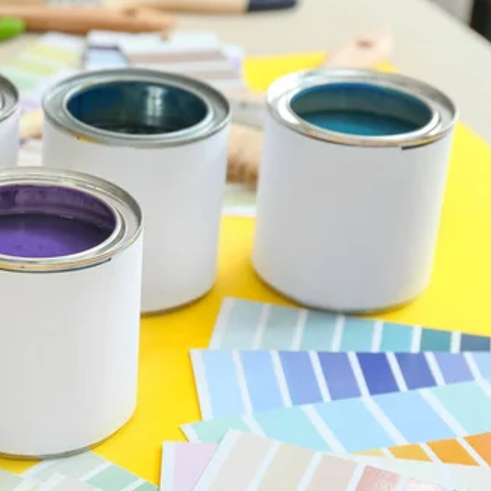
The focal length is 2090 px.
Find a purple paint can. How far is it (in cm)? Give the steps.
Position in the image: (32, 311)
Endpoints: (32, 456), (35, 168)
Apparent span = √((35 - 32)² + (456 - 168)²) = 288 px
Real span ≈ 11.2 cm
Distance from the camera = focal length × real span / apparent span = 2090 × 11.2 / 288 = 81.3 cm
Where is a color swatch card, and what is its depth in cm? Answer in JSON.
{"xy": [99, 476], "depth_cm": 81.5}
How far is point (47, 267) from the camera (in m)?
0.783
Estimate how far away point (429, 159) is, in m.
0.900
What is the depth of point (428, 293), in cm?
94.7
